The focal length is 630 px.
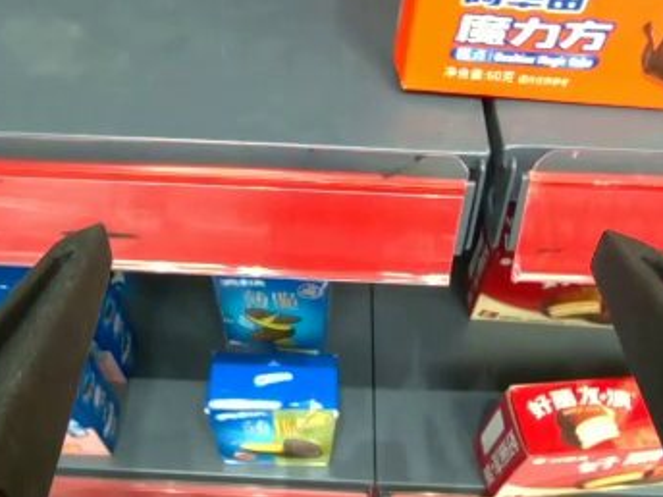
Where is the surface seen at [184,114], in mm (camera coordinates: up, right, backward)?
(47, -52, -219)

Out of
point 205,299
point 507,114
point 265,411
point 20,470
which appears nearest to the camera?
point 20,470

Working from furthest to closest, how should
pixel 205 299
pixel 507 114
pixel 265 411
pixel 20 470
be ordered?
pixel 205 299 → pixel 265 411 → pixel 507 114 → pixel 20 470

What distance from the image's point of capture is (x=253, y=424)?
1.602 ft

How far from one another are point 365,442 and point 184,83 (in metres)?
0.429

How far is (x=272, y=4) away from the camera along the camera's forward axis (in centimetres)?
25.7

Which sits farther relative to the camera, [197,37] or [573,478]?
[573,478]

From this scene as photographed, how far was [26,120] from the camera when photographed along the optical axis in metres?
0.215

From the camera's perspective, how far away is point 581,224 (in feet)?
0.722

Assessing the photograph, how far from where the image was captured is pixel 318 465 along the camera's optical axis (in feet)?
1.826

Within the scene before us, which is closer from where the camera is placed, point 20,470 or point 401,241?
point 20,470

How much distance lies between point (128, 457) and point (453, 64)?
47.6 centimetres

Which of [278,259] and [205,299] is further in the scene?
[205,299]

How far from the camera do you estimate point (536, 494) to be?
1.762 ft

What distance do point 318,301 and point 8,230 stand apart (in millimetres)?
343

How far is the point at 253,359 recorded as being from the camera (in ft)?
1.580

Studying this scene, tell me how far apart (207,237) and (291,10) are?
102 mm

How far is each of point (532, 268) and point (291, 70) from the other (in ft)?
0.375

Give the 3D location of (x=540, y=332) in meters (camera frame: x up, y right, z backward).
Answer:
(-0.085, 0.211, -0.639)

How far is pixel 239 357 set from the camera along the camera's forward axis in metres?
0.483

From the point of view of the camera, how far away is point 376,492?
1.833 feet

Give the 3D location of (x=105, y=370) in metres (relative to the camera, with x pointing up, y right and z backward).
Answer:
(-0.107, -0.198, -0.539)

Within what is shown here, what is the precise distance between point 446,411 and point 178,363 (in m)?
0.261
